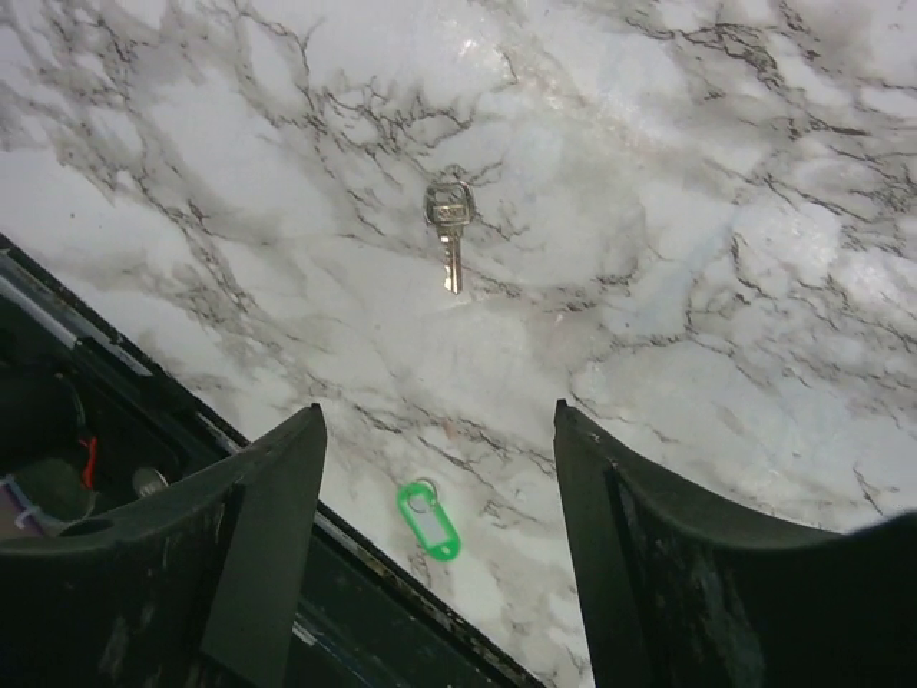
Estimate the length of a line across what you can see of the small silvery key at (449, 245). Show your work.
Actual size: about 5.2 cm
Endpoints: (449, 182), (449, 290)
Size in the image = 290 - 182 = 108 px
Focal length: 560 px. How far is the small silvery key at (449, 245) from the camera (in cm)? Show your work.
Depth = focal length * actual size / size in the image = 560 * 5.2 / 108 = 27.0 cm
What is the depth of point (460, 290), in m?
0.28
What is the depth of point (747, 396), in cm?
25.0
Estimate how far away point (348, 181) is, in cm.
28.7
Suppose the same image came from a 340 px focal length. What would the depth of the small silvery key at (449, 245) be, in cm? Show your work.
Depth = focal length * actual size / size in the image = 340 * 5.2 / 108 = 16.4 cm
